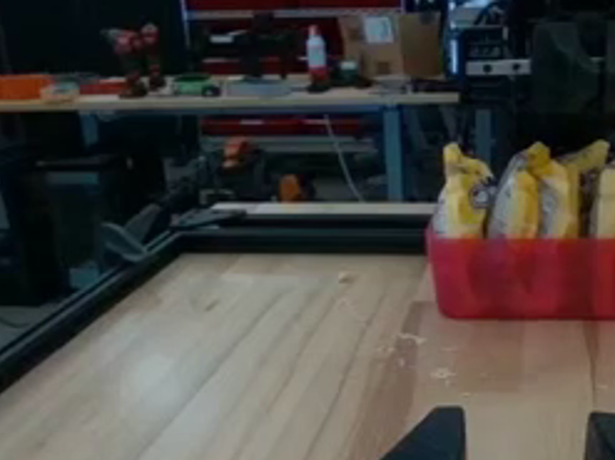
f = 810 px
How far does the camera sit from pixel (135, 155)?
307 cm

Does pixel (514, 232) fall at a range of less than 80 cm from the camera?
yes

Would you say pixel (317, 23) is behind pixel (446, 220), depth-wise, from the camera's view?
yes

Which is the more distant of pixel (519, 354) and pixel (317, 73)?
pixel (317, 73)

How far is pixel (519, 354) from pixel (514, 232)?
9 cm

Looking at this photo, what's the depth of pixel (108, 135)?
315 cm

Checking: how far is pixel (446, 220) from pixel (317, 73)?
250 cm

